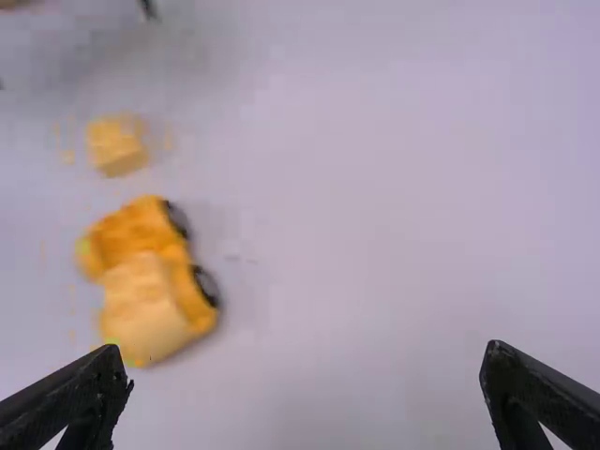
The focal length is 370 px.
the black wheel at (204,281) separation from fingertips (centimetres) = 12.6
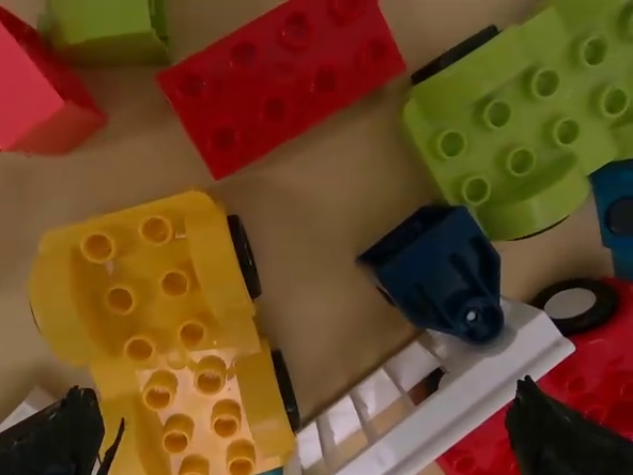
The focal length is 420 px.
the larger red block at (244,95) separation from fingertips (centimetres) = 8.7
